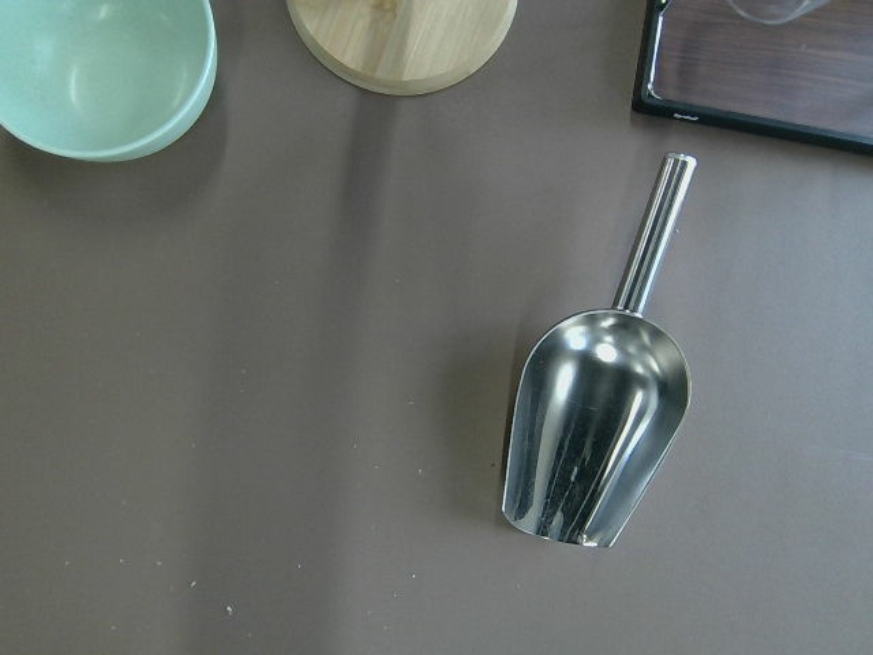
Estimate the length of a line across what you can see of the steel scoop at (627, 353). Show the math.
True size ≈ 8.0 cm
Edge pixels: (561, 322), (689, 382)
Apparent size = sqrt((689 - 561)^2 + (382 - 322)^2) = 141 px
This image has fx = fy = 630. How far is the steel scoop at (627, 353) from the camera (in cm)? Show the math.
Distance = focal length * true size / apparent size = 630 * 8.0 / 141 = 35.7 cm
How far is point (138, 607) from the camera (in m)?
0.381
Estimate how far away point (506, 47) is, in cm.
41.2
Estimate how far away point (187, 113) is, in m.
0.352
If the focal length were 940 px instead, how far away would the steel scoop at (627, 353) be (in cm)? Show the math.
Distance = focal length * true size / apparent size = 940 * 8.0 / 141 = 53.3 cm
